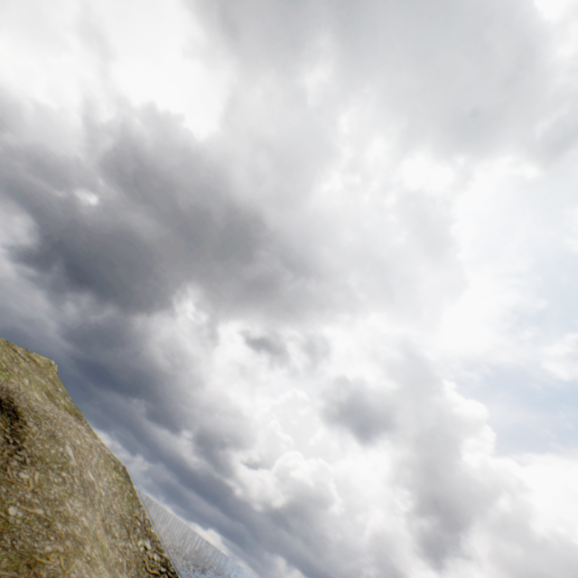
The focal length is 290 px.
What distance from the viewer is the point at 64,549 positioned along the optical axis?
19.5 m

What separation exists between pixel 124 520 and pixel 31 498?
1901 centimetres

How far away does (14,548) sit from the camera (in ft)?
56.5

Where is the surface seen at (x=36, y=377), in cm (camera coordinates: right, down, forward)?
(-4040, 1424, 4625)

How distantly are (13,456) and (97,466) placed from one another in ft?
52.3

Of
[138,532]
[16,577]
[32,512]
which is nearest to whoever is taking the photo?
[16,577]

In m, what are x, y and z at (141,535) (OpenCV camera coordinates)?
(-18.78, 31.29, 36.75)

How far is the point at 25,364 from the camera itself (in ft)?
156

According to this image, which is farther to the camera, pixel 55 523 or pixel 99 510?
pixel 99 510

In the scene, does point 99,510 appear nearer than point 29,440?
No

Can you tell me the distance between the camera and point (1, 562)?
16.1m

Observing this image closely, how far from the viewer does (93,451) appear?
38156mm

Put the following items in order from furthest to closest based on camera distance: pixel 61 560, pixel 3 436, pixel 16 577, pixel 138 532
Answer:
pixel 138 532, pixel 3 436, pixel 61 560, pixel 16 577

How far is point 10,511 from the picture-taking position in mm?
19062

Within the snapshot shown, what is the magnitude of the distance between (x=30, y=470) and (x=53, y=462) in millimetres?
3828

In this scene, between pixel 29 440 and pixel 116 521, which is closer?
pixel 29 440

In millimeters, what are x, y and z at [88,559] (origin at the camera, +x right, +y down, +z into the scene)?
(-14644, 19801, 21156)

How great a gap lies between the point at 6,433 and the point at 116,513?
1751 centimetres

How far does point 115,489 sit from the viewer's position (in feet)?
124

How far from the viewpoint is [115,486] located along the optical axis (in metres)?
38.4

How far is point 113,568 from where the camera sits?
88.3ft

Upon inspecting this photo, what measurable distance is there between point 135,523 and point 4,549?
26006mm

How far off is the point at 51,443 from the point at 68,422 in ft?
25.7
